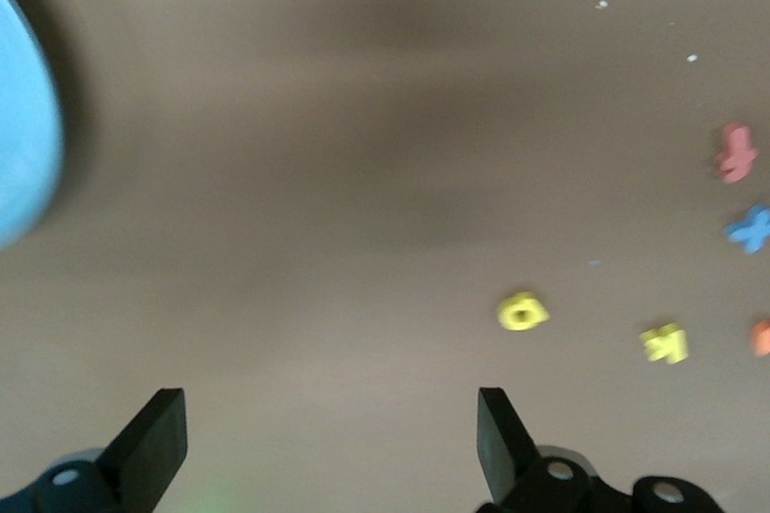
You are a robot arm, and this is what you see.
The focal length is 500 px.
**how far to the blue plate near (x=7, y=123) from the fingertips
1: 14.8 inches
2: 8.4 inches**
2

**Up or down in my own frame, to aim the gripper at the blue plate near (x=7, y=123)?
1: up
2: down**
1

